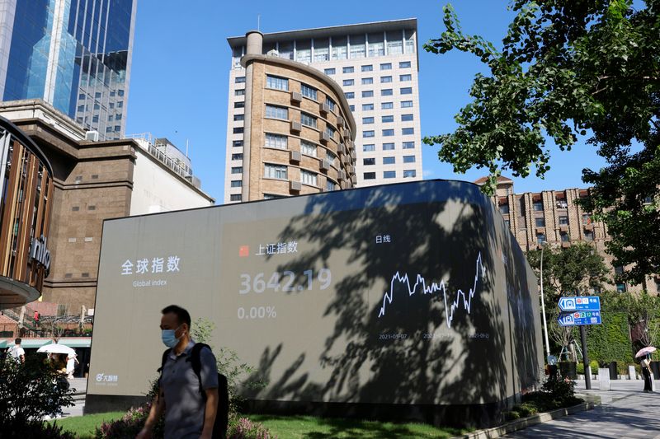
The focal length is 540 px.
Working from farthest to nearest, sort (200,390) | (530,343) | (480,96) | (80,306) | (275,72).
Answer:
(275,72), (80,306), (530,343), (480,96), (200,390)

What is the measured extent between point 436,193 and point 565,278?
55.7 meters

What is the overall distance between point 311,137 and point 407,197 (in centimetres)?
4210

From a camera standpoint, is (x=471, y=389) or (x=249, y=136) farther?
(x=249, y=136)

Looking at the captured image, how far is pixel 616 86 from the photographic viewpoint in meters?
11.7

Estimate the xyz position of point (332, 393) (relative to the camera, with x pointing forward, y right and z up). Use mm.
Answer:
(13820, 53, -4469)

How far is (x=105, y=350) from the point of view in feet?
56.5

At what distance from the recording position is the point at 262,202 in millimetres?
16312

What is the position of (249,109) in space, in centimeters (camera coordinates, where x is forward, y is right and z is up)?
(5191, -776, 1066)

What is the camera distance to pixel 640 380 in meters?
38.6

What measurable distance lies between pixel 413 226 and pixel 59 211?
41.5 meters

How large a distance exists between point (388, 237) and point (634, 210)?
11852 millimetres

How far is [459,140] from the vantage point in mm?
12172

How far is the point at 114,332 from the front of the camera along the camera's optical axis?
17266 mm

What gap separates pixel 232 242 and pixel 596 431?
10.8 m

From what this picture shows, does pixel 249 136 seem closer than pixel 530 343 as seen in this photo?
No

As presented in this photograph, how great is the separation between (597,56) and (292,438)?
399 inches

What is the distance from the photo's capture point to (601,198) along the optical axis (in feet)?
68.7

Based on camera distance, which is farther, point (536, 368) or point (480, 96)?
point (536, 368)

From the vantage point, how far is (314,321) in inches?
574

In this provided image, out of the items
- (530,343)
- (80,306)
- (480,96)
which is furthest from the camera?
(80,306)

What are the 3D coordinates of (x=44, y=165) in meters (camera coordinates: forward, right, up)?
(13.21, -6.99, 1.34)

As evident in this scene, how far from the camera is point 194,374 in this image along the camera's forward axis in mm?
4566
